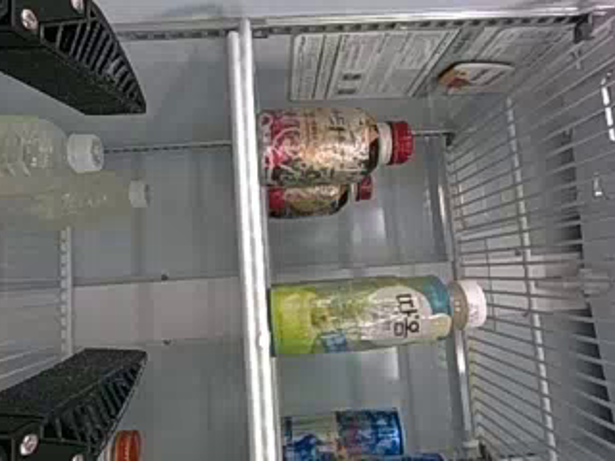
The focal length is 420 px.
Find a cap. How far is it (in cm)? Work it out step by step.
Pixel: (83, 145)
Opposite edges: (85, 135), (85, 171)
Span in pixels = 171 − 135 = 36 px
True span ≈ 2.9 cm
Distance from the camera = focal length × true span / span in pixels = 420 × 2.9 / 36 = 33.8 cm
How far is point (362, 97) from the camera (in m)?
0.470
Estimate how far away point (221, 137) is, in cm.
57.7
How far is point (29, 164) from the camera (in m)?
0.314
